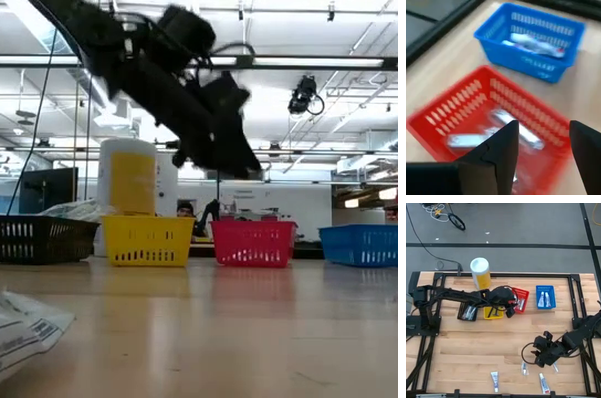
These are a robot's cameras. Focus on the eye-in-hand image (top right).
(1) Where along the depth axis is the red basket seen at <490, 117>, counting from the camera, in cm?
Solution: 24.1
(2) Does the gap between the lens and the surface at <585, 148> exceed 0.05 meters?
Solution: Yes
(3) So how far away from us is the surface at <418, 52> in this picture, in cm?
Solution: 32.3
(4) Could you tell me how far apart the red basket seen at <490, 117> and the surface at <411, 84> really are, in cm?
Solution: 14.0
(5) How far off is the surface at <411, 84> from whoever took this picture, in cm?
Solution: 28.9
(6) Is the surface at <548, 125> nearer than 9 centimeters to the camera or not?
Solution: No
